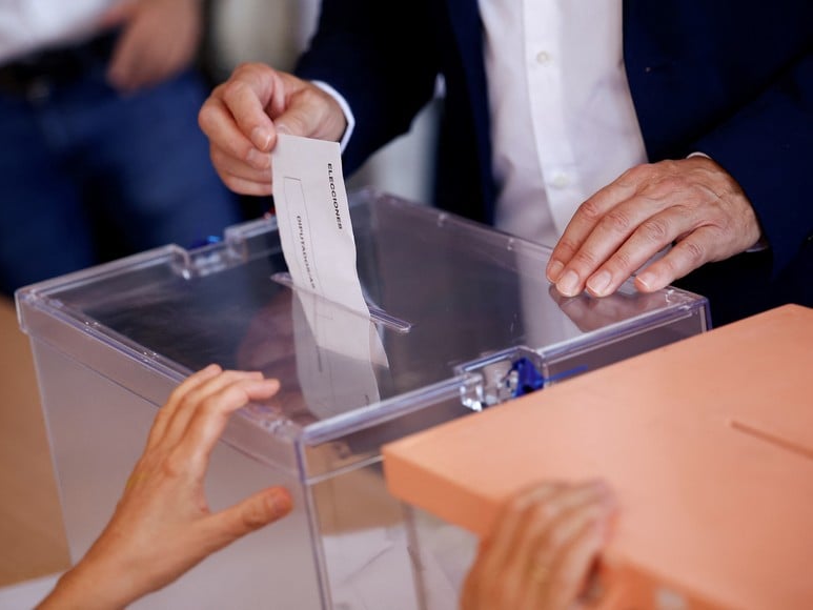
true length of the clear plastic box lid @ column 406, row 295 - 0.50 m.
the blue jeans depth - 2.34 m.
